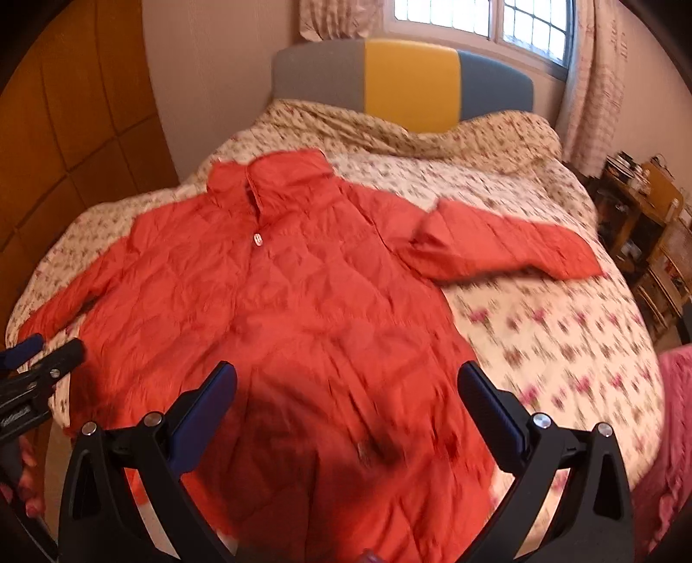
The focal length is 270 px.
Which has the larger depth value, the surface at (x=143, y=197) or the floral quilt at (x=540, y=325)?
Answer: the surface at (x=143, y=197)
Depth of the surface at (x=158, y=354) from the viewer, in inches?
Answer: 8.6 in
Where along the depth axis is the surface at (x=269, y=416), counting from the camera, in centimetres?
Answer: 15.8 cm
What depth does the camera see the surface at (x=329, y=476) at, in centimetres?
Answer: 13.8 cm
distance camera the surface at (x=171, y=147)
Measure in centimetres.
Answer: 133.0 cm
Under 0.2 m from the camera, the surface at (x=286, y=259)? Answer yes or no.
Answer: no
